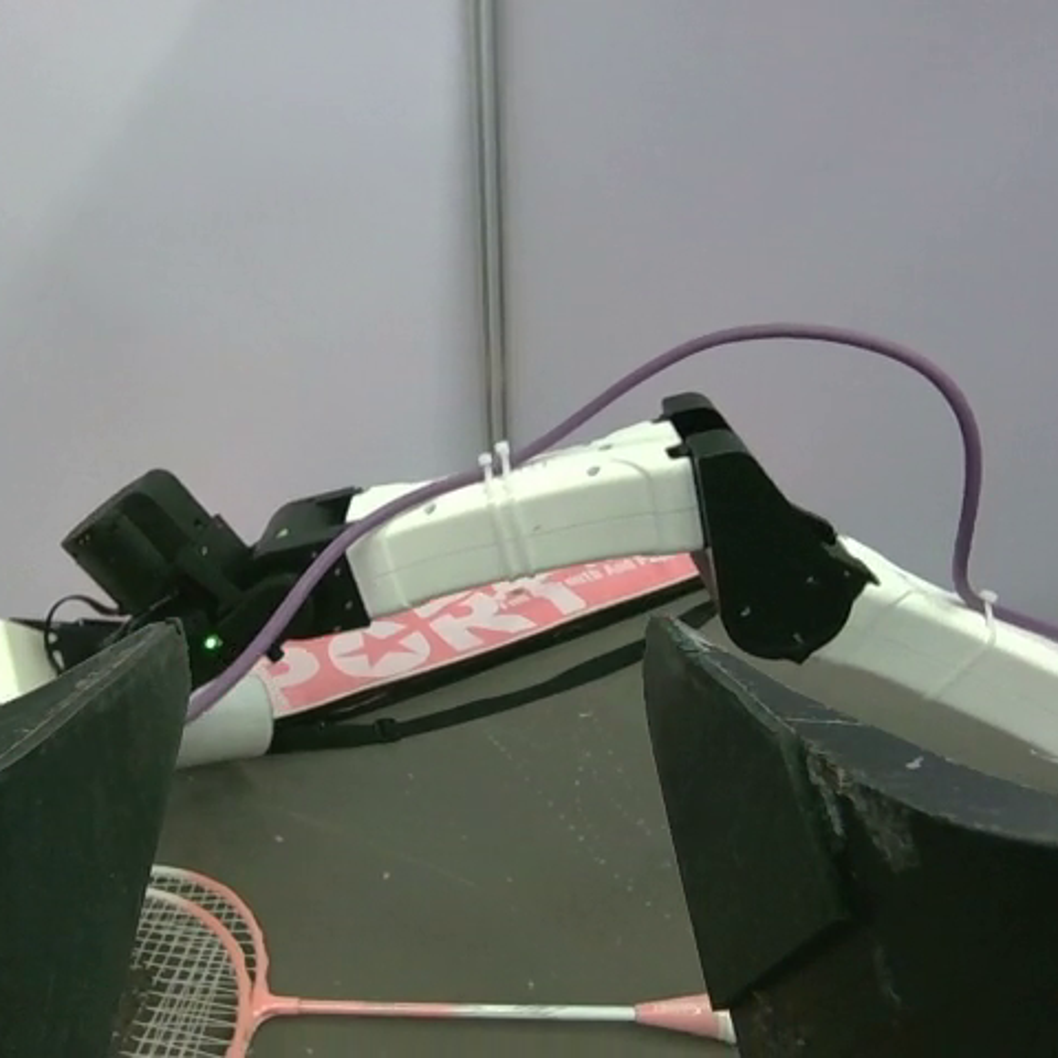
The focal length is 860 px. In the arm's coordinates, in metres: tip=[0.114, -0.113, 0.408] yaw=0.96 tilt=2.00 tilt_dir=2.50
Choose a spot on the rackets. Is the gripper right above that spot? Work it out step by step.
Rackets: pixel (417, 1010)
Spot straight below the gripper: below the picture
Error right in the picture ≈ -0.032 m
Error up in the picture ≈ 0.207 m
Picture right, in the arm's axes = (cos(yaw), sin(yaw)) = (cos(0.96), sin(0.96)) = (0.574, 0.819)
Picture up, in the arm's axes = (-sin(yaw), cos(yaw)) = (-0.819, 0.574)
Move = error right × picture right + error up × picture up = -0.032 × (0.574, 0.819) + 0.207 × (-0.819, 0.574) = (-0.188, 0.093) m
Target = tip + move = (0.114, -0.113) + (-0.188, 0.093) = (-0.074, -0.020) m
Distance to move = √((-0.188)² + 0.093²) = 0.210 m
Lined up (within 0.02 m)? 0.210 ≥ 0.02, so no
